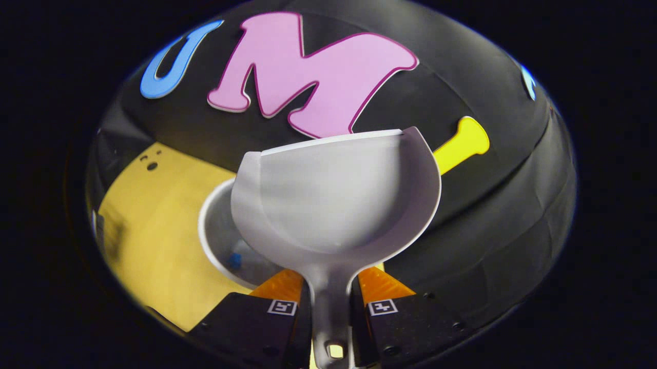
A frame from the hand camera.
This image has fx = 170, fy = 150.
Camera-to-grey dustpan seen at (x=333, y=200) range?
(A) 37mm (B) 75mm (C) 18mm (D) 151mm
D
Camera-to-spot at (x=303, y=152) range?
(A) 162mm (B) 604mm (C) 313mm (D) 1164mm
A
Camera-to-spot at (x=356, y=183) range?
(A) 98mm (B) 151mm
B
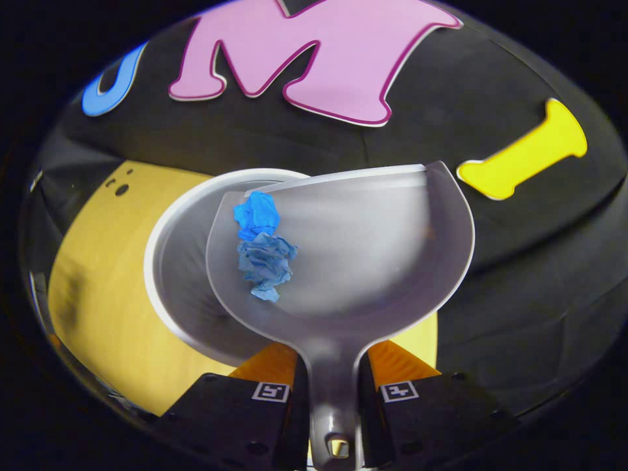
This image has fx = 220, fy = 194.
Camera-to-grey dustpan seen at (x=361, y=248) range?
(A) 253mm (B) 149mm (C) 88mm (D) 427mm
B
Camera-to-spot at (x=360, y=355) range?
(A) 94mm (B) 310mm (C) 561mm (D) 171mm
A
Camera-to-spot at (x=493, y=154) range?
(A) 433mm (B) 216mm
B
